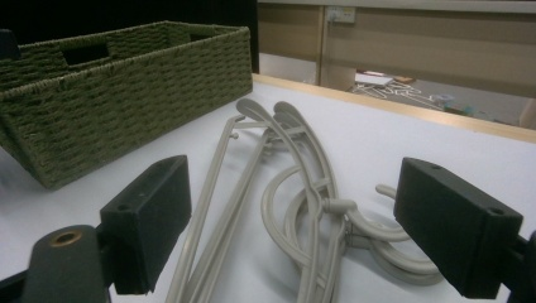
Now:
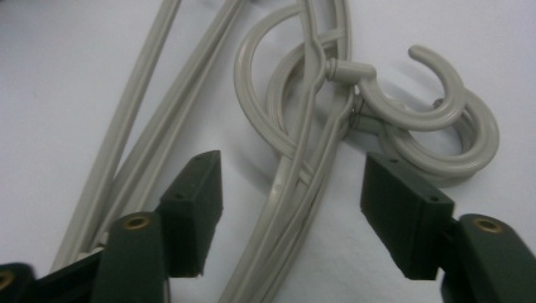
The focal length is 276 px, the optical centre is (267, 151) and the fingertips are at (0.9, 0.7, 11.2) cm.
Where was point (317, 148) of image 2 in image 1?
[326, 260]
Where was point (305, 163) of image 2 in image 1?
[319, 272]
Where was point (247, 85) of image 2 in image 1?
[271, 219]
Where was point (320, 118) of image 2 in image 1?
[324, 240]
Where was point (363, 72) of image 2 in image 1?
[348, 205]
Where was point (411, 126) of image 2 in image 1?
[390, 239]
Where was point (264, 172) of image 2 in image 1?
[288, 285]
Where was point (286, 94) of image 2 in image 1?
[297, 225]
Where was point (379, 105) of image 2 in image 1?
[364, 226]
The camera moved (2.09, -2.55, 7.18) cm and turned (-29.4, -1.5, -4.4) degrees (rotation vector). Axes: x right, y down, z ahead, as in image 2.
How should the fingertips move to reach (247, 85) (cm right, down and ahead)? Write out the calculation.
In image 1: (271, 219)
Lens distortion: small
With the camera's turn undone = (271, 219) rotated by (29.4, 1.5, 4.4) degrees = (279, 75)
Disparity in x = 279 − 247 = 32 px
Pixels from centre = 279 − 267 = 12 px
Depth = (focal length × move right − pixels from centre × move ahead) / disparity = (276 × 2.09 − 12 × 7.18) / 32 = (576.84 − 86.16) / 32 = 490.68 / 32 = 15.3 cm
Right of the camera = (x − centre x) × depth / focal length = (247 − 267) × 15.3 / 276 = -1.1 cm
Down from the camera = (y − centre y) × depth / focal length = (85 − 151) × 15.3 / 276 = -3.7 cm
From the fingertips = (right, down, depth) − fingertips = (-1.1, -3.7, 15.3) − (0.9, 0.7, 11.2) = (-2.0, -4.4, 4.1) cm
Between the fingers? no
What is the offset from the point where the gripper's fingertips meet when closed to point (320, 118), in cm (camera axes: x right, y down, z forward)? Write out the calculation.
In image 1: (324, 240)
Lens distortion: small, but the parallax is too slight for a reliable depth
Depth by eye ≈ 18.5 cm
Right of the camera = (x − centre x) × depth / focal length = (320 − 267) × 18.5 / 276 = 3.6 cm
Down from the camera = (y − centre y) × depth / focal length = (118 − 151) × 18.5 / 276 = -2.2 cm
From the fingertips = (right, down, depth) − fingertips = (3.6, -2.2, 18.5) − (0.9, 0.7, 11.2) = (2.7, -2.9, 7.3) cm
Between the fingers? no
